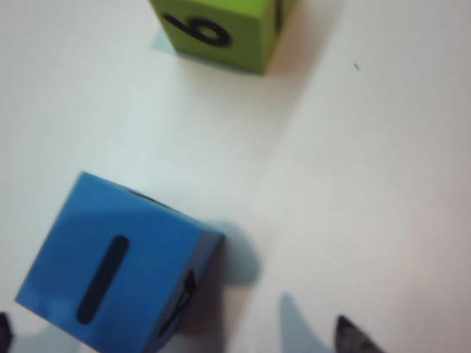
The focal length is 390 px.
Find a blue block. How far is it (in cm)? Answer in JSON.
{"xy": [119, 270], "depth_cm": 13.0}
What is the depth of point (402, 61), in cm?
17.5
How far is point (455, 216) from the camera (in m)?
0.159
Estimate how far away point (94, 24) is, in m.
0.210
